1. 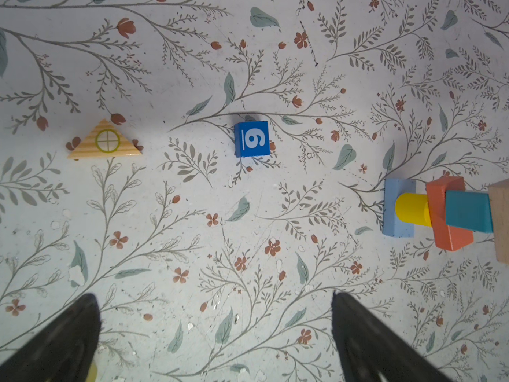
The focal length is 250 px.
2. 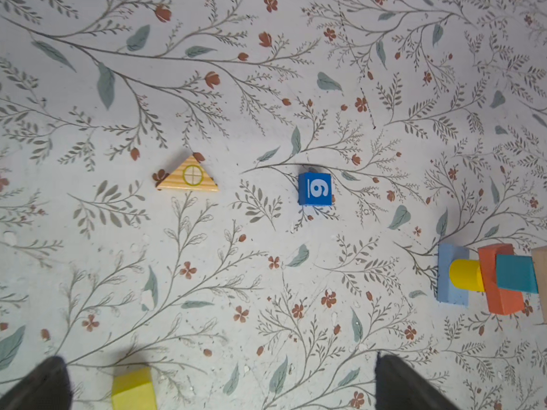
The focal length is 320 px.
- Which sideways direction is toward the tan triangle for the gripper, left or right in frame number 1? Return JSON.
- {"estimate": "left"}
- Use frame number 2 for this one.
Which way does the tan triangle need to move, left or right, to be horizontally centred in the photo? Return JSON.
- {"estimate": "right"}
